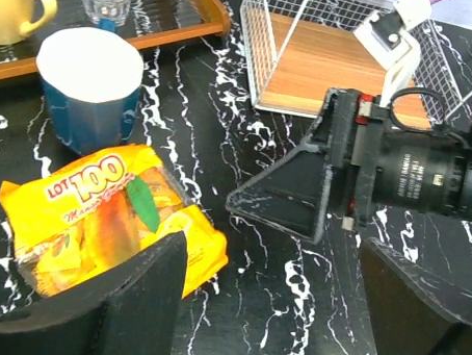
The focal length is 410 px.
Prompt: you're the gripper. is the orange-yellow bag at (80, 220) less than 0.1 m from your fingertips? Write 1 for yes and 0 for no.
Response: 0

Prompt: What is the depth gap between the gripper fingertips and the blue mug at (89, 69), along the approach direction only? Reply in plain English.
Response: 0.21 m more.

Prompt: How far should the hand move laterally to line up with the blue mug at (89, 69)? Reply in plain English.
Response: Maybe 0.16 m to the left.

